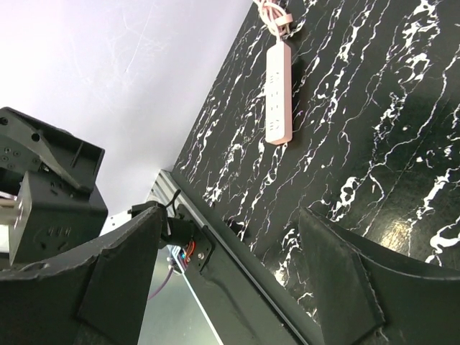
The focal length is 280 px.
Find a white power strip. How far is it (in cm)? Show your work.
Position in the image: (278, 88)
Endpoints: (265, 92), (291, 92)
Size in the image = 291 - 265 = 26 px
Actual size ~ 5.0 cm
Depth = focal length * actual size / size in the image = 280 * 5.0 / 26 = 53.8 cm
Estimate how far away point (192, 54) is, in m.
0.81
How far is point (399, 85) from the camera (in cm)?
39.2
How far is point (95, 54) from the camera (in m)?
0.69
